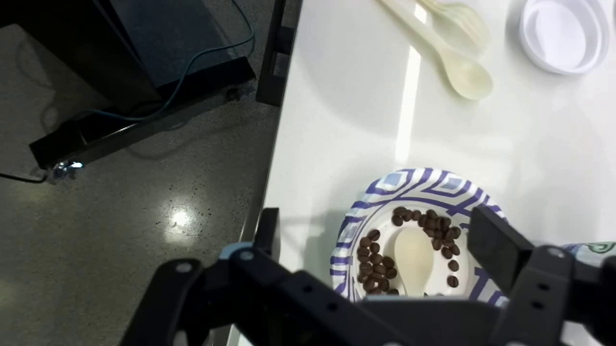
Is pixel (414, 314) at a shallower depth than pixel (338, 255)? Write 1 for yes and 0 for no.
1
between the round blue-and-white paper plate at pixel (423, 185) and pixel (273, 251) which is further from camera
the round blue-and-white paper plate at pixel (423, 185)
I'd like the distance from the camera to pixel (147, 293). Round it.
10 centimeters
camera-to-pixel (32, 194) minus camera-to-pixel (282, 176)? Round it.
76 centimeters
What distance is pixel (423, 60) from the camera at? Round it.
32 centimeters
